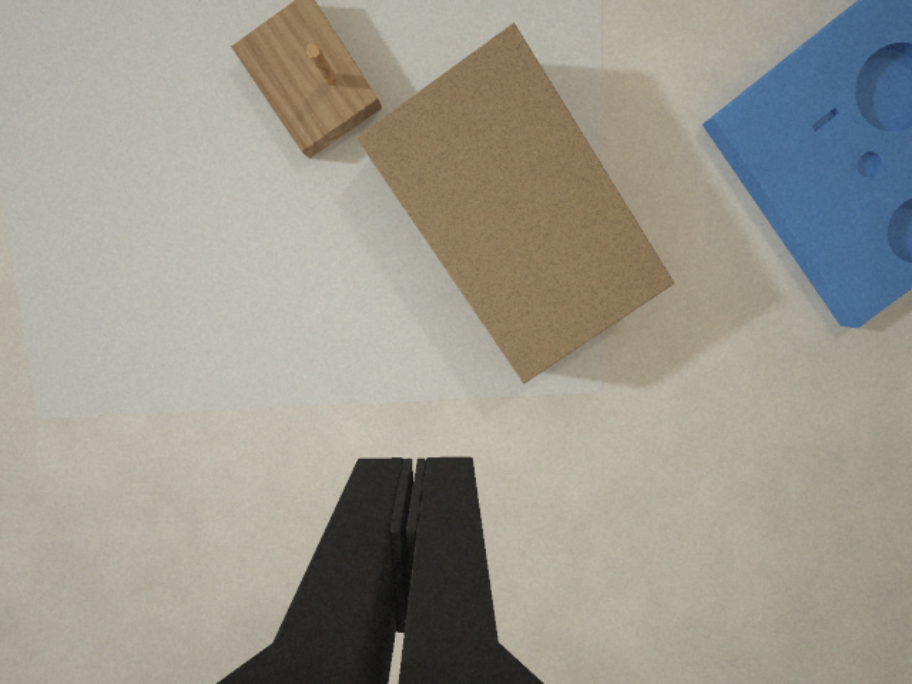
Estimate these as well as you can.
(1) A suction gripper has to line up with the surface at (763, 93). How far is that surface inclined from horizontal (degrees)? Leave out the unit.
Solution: 1
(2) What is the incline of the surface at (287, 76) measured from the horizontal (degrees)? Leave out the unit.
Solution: 0
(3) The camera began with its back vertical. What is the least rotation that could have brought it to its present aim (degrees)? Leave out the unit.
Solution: 82
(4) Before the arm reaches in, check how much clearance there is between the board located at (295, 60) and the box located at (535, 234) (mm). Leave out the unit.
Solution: 20
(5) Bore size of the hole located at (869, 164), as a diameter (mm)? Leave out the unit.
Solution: 15
